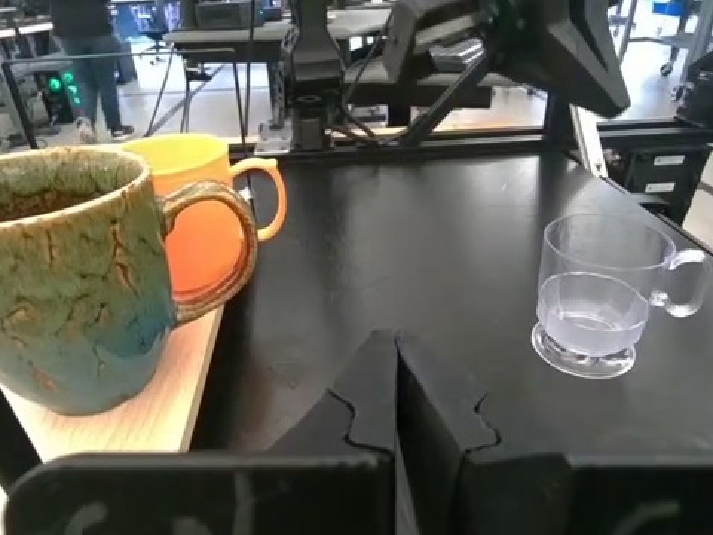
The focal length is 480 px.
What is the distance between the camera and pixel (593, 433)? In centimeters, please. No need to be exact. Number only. 27
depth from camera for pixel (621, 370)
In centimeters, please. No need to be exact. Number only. 31
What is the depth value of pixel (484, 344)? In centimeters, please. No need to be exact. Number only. 34
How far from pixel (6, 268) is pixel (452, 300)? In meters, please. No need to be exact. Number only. 0.29
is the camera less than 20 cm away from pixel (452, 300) no
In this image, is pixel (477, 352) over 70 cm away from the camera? no
